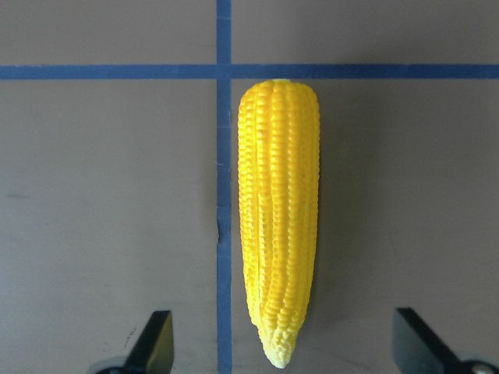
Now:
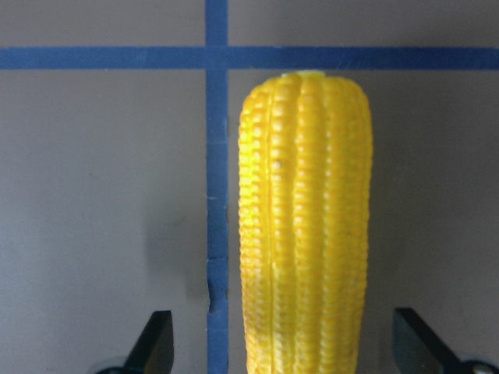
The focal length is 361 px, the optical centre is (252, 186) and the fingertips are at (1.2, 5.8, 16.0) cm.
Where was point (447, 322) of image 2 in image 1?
[382, 249]
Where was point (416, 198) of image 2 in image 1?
[356, 163]
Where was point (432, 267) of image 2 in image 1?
[369, 210]
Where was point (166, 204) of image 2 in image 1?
[189, 168]
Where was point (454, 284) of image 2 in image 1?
[385, 223]
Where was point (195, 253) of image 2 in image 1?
[208, 202]
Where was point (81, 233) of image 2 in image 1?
[132, 188]
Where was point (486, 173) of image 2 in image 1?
[402, 146]
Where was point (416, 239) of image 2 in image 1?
[357, 191]
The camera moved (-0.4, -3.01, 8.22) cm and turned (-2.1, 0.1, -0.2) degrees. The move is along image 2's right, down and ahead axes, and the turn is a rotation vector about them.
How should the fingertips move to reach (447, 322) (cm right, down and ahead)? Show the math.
Match in image 1: (382, 249)
Lens distortion: small
Without the rotation = (382, 249) rotated by (2.1, -0.1, 0.2) degrees = (380, 236)
Parallax in y = 236 − 322 = -86 px
Pixels from centre = 236 − 186 = 50 px
Depth = (focal length × move down − pixels from centre × move ahead) ÷ parallax = (361 × (-3.01) − 50 × 8.22) ÷ (-86) = (-1086.61 − 411) ÷ (-86) = -1497.61 ÷ (-86) = 17.4 cm
Right of the camera = (x − centre x) × depth ÷ focal length = (447 − 252) × 17.4 ÷ 361 = 9.4 cm
Down from the camera = (y − centre y) × depth ÷ focal length = (322 − 186) × 17.4 ÷ 361 = 6.6 cm
Offset = (right, down, depth) − fingertips = (9.4, 6.6, 17.4) − (1.2, 5.8, 16.0) = (8.2, 0.8, 1.4) cm
Between the fingers? no
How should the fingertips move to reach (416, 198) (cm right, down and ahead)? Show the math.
Match in image 1: (356, 163)
Lens distortion: small
Without the rotation = (356, 163) rotated by (2.1, -0.1, 0.2) degrees = (356, 150)
Parallax in x = 356 − 416 = -60 px
Pixels from centre = 356 − 252 = 104 px
Depth = (focal length × move right − pixels from centre × move ahead) ÷ parallax = (361 × (-0.4) − 104 × 8.22) ÷ (-60) = (-144.4 − 854.88) ÷ (-60) = -999.28 ÷ (-60) = 16.7 cm
Right of the camera = (x − centre x) × depth ÷ focal length = (416 − 252) × 16.7 ÷ 361 = 7.6 cm
Down from the camera = (y − centre y) × depth ÷ focal length = (198 − 186) × 16.7 ÷ 361 = 0.6 cm
Offset = (right, down, depth) − fingertips = (7.6, 0.6, 16.7) − (1.2, 5.8, 16.0) = (6.4, -5.2, 0.7) cm
Between the fingers? no
